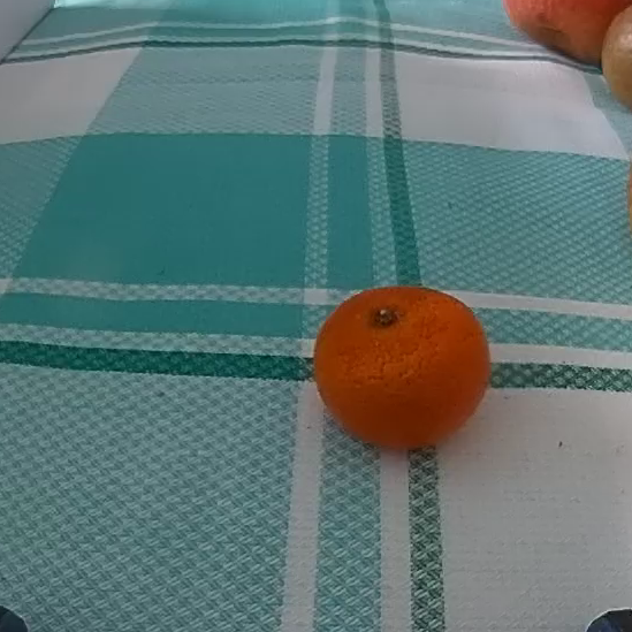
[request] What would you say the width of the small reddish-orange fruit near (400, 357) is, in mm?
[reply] 33
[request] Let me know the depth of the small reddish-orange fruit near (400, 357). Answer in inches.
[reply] 4.9
